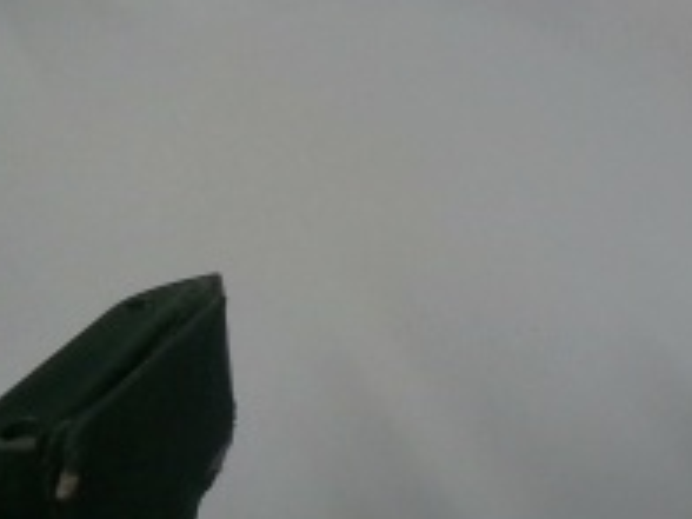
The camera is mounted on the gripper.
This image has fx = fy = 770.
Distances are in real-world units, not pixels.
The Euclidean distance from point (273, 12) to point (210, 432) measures 10.5 inches.
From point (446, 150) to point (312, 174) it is 1.8 inches.
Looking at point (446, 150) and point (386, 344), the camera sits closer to point (386, 344).
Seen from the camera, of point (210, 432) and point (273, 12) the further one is point (273, 12).
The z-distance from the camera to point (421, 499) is 7.4 inches.
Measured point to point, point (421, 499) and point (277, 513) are 1.4 inches apart.
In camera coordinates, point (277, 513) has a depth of 7.4 inches.
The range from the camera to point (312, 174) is 10.4 inches.
